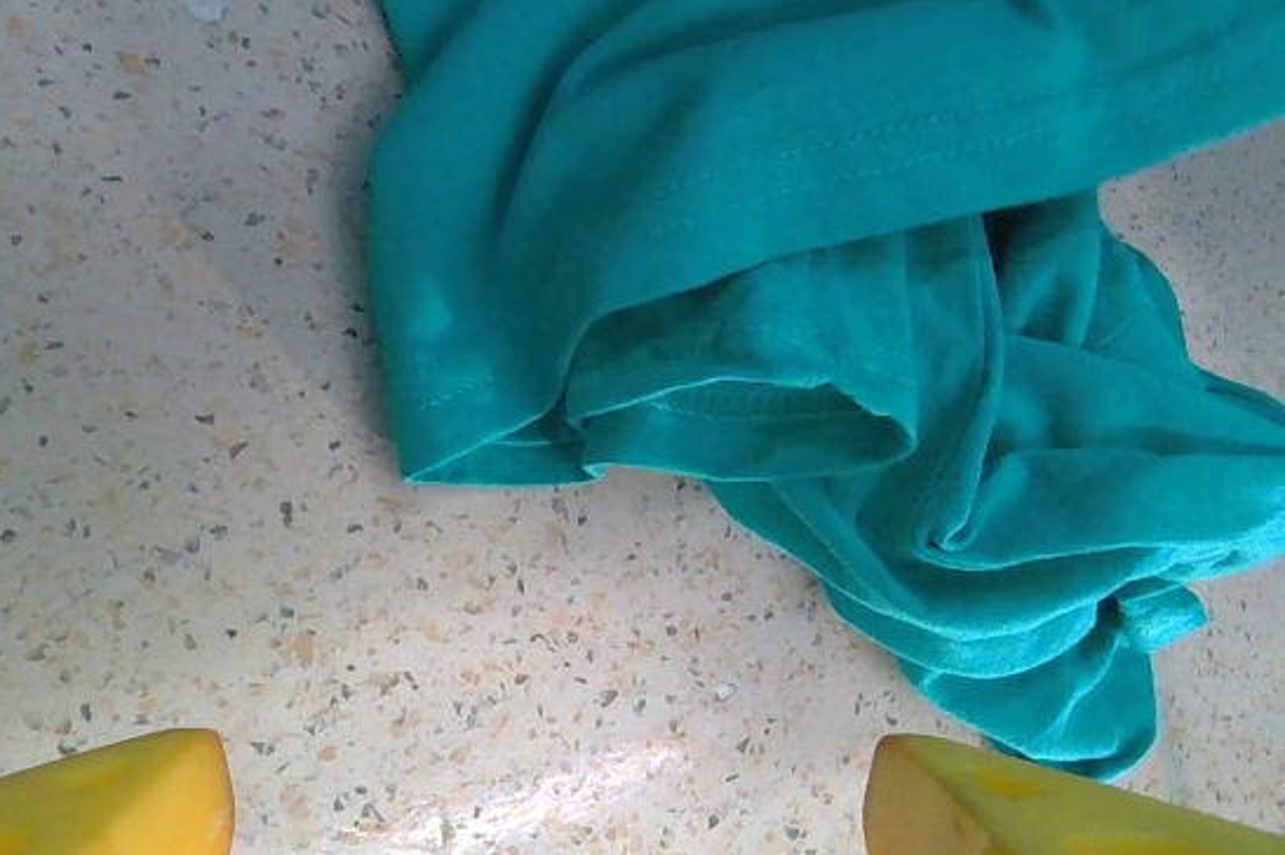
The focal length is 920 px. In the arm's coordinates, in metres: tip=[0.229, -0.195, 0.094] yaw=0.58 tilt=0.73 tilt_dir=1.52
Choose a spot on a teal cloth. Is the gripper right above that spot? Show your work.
Teal cloth: pixel (738, 165)
Going straight down, the gripper lands at: (336, 674)
Error right in the picture ≈ 0.053 m
Error up in the picture ≈ 0.088 m
Picture right, in the arm's axes = (cos(yaw), sin(yaw)) = (cos(0.58), sin(0.58)) = (0.836, 0.548)
Picture up, in the arm's axes = (-sin(yaw), cos(yaw)) = (-0.548, 0.836)
Move = error right × picture right + error up × picture up = 0.053 × (0.836, 0.548) + 0.088 × (-0.548, 0.836) = (-0.004, 0.103) m
Goal = tip + move = (0.229, -0.195) + (-0.004, 0.103) = (0.225, -0.092) m
Length of the move = √((-0.004)² + 0.103²) = 0.103 m
Lined up (within 0.02 m)? 0.103 ≥ 0.02, so no
